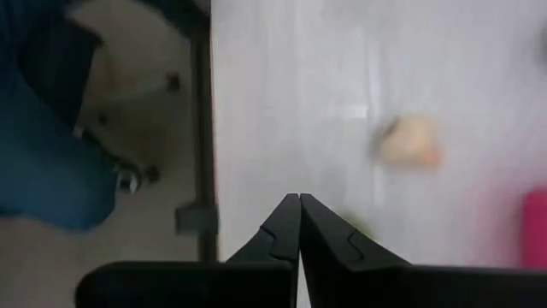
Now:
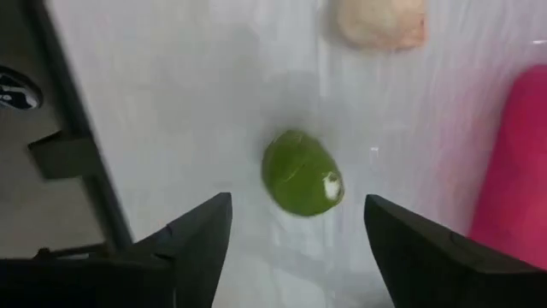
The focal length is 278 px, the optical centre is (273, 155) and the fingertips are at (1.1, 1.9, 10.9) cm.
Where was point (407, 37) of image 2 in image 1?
[426, 161]
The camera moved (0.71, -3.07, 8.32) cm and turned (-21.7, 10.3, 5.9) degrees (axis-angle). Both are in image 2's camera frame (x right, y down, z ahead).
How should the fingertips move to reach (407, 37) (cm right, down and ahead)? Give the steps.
Same point in image 1: (426, 161)
Lens distortion: small
With the camera's turn undone = (426, 161) rotated by (21.7, -10.3, -5.9) degrees = (369, 41)
Shift in x = 369 - 407 = -38 px
Pixels from centre = 369 - 273 = 96 px
Depth = (focal length × move right - pixels from centre × move ahead) / shift = (278 × 0.71 - 96 × 8.32) / (-38) = (197.38 - 798.72) / (-38) = -601.34 / (-38) = 15.8 cm
Right of the camera = (x - centre x) × depth / focal length = (407 - 273) × 15.8 / 278 = 7.6 cm
Down from the camera = (y - centre y) × depth / focal length = (37 - 155) × 15.8 / 278 = -6.7 cm
From the fingertips = (right, down, depth) - fingertips = (7.6, -6.7, 15.8) - (1.1, 1.9, 10.9) = (6.5, -8.6, 4.9) cm
Between the fingers? no
